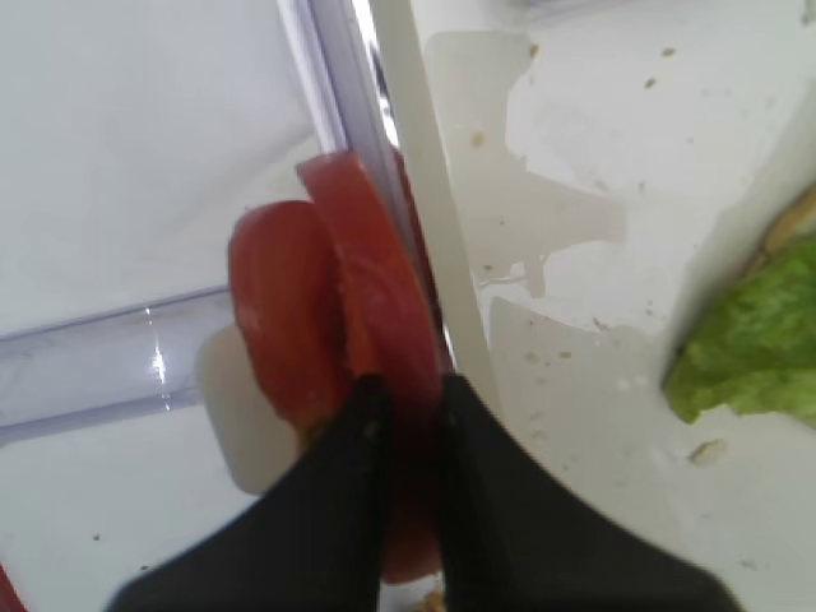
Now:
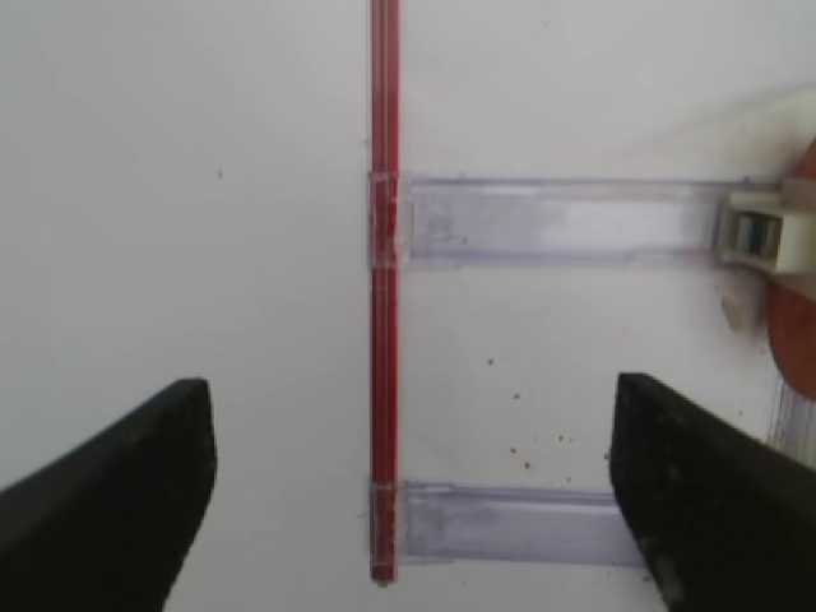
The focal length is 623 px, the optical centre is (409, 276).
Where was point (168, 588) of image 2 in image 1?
on the gripper
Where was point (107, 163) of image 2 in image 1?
out of view
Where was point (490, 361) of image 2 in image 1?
[93, 536]
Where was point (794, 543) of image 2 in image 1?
on the gripper
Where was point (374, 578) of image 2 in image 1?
out of view
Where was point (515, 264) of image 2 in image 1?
[66, 428]
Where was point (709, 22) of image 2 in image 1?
[142, 104]
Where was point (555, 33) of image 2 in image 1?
out of view
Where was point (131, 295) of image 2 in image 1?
out of view
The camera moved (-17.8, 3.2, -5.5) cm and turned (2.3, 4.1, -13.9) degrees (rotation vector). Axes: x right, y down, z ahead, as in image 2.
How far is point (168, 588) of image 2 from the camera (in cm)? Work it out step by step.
In image 1: it moves with the camera, so can't triangulate
Depth by eye ≈ 10.2 cm
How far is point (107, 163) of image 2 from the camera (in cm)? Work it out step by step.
In image 1: out of view, so can't triangulate
Depth by eye ≈ 25.1 cm
